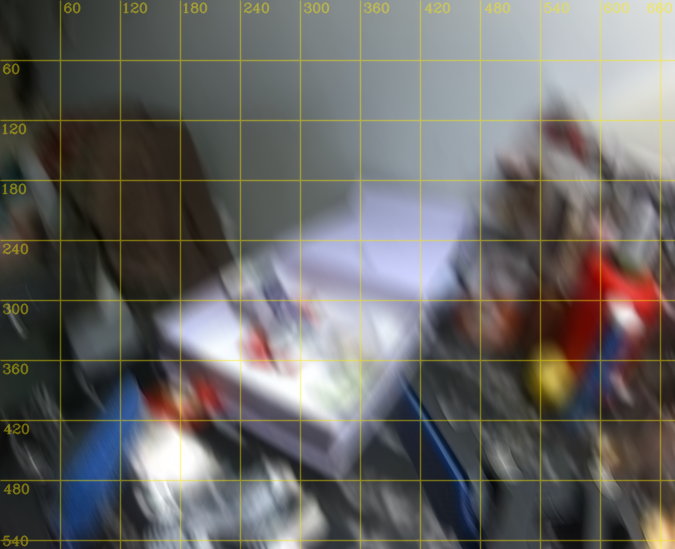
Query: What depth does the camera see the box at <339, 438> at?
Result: 11.7 inches
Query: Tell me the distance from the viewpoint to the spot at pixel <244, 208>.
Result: 39.5 inches
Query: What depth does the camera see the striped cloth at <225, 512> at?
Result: 8.6 inches
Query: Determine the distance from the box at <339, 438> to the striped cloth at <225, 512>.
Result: 4.4 inches
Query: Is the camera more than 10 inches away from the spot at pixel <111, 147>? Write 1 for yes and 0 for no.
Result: 1
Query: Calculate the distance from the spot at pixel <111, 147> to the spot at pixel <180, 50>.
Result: 15.6 inches
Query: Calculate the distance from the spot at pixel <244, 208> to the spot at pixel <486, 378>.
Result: 30.6 inches
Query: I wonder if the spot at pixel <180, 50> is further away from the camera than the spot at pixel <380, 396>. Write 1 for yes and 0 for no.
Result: 1
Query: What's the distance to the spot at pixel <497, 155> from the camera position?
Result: 22.8 inches
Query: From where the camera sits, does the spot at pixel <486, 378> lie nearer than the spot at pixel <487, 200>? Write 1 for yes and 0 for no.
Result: 1
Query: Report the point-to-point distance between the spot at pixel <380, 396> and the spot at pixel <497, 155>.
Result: 17.0 inches
